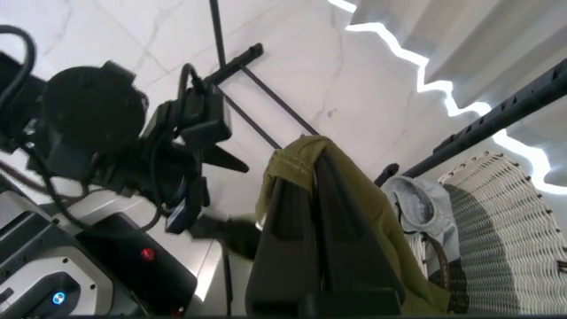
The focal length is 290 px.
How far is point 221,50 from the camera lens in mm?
1009

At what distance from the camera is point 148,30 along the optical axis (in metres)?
1.180

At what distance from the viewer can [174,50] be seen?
1159 millimetres

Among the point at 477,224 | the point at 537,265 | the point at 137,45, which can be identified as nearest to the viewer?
the point at 537,265

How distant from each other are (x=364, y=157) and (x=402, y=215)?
0.591 meters

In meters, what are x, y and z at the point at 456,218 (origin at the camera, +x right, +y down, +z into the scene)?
(0.490, 0.162, 0.796)

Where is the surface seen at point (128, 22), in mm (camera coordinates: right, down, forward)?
(-639, -574, 1182)

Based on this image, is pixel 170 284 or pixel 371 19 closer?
pixel 170 284

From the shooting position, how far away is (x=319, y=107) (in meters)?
1.134

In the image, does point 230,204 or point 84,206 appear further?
point 230,204

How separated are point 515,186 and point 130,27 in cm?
140.6

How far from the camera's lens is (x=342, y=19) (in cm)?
131.4

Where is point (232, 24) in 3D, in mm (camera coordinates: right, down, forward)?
(-212, -591, 1241)

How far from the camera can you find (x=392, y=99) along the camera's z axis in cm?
118.4

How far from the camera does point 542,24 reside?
0.843 meters

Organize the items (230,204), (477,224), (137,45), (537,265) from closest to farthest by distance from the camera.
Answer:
1. (537,265)
2. (477,224)
3. (230,204)
4. (137,45)

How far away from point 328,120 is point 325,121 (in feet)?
0.044

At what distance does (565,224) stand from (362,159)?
2.574 feet

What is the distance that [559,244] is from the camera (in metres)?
0.552

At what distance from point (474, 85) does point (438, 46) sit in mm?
213

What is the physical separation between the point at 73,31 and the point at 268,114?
2.810 ft

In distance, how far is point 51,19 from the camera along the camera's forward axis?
112.7 cm

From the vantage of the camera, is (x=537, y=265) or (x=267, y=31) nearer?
(x=537, y=265)
